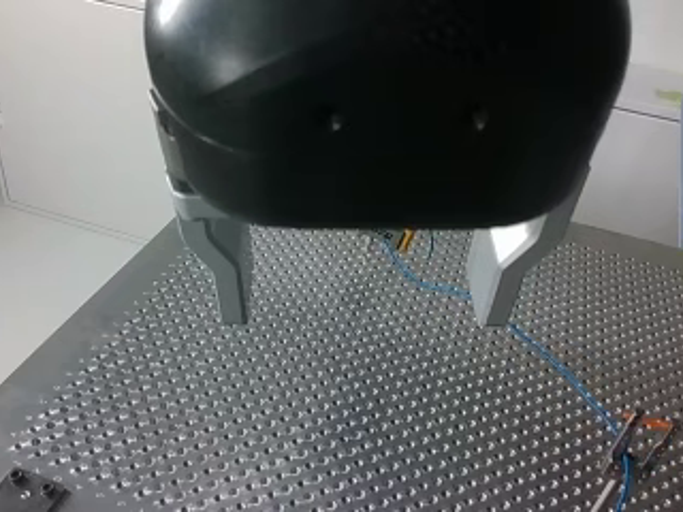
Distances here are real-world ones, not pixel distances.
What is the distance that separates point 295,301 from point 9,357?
109.4 centimetres

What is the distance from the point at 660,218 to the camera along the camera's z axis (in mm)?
1420

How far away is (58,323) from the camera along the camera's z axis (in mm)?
1653

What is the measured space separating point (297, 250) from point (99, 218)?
4.245 feet

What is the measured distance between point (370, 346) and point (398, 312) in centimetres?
7.3

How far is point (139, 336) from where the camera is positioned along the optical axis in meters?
0.680

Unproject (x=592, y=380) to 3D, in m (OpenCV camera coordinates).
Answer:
(0.271, 0.136, 0.712)

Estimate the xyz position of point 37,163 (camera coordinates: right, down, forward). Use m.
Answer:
(-0.895, -0.273, 1.893)

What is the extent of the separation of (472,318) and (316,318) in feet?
0.612

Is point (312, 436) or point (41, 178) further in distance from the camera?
point (41, 178)

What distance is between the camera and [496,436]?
0.630 m

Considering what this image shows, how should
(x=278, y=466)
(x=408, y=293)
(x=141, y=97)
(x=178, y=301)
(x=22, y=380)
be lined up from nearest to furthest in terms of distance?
(x=278, y=466)
(x=22, y=380)
(x=178, y=301)
(x=408, y=293)
(x=141, y=97)

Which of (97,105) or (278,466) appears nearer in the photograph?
(278,466)

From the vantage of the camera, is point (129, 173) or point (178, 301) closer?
point (178, 301)

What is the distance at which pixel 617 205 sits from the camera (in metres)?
1.435

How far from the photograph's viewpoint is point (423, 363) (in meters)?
0.700

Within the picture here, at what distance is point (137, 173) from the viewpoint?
180.8 centimetres

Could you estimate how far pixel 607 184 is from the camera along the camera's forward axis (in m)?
1.417

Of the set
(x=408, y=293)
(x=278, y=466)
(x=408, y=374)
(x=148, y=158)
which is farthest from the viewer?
(x=148, y=158)

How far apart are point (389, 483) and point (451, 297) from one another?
11.44 inches

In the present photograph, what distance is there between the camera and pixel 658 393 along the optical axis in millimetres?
708

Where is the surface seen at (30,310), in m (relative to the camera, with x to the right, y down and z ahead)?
(-0.816, 0.143, 1.677)

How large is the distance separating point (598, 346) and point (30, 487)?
608 mm
